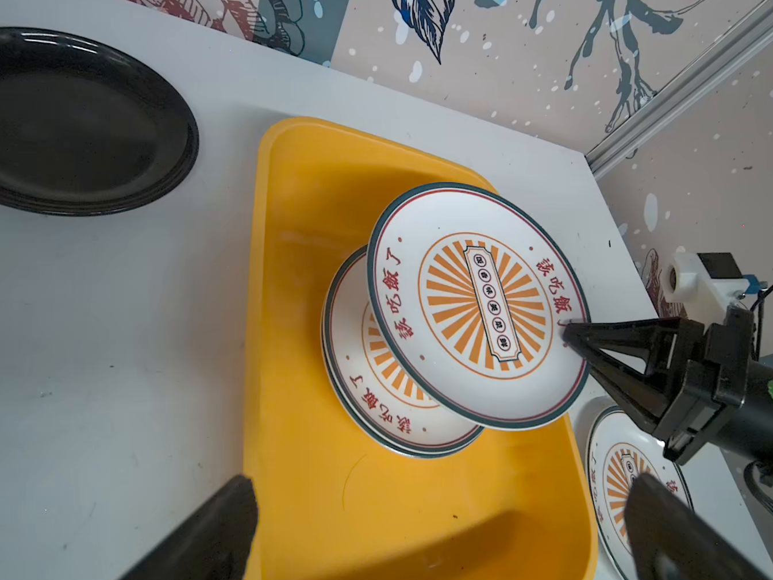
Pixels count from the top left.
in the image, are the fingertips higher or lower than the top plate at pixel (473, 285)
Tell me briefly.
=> In the image, the fingertips appear lower than the top plate at pixel (473, 285).
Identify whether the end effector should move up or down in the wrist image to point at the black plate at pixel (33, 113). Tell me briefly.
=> Should be up.
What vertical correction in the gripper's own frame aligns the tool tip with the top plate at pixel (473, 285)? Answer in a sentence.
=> The gripper should go 5cm down.
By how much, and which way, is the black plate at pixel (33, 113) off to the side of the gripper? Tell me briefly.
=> Around 28cm to the left.
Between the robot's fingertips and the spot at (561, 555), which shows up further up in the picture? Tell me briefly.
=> In the picture, the robot's fingertips appear further up.
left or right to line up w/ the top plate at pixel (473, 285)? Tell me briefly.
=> Right for the top plate at pixel (473, 285).
